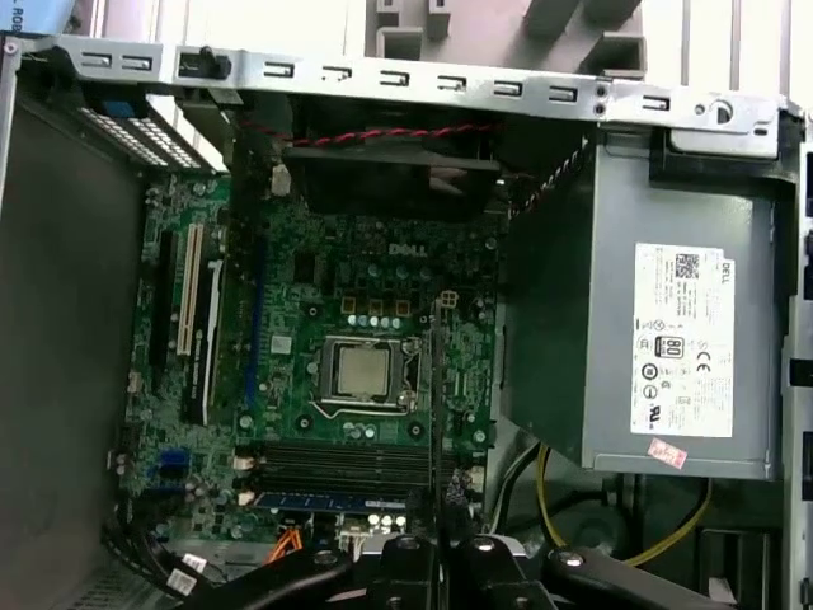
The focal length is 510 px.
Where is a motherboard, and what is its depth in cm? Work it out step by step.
Position in the image: (281, 380)
Edges: (132, 350), (493, 380)
Size in pixels = sqrt((493 - 132)**2 + (380 - 350)**2) = 362 px
True size ~ 24.4 cm
Distance from the camera = focal length * true size / size in pixels = 510 * 24.4 / 362 = 34.4 cm
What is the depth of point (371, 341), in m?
0.338
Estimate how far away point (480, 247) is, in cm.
35.1
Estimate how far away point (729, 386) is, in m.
0.205
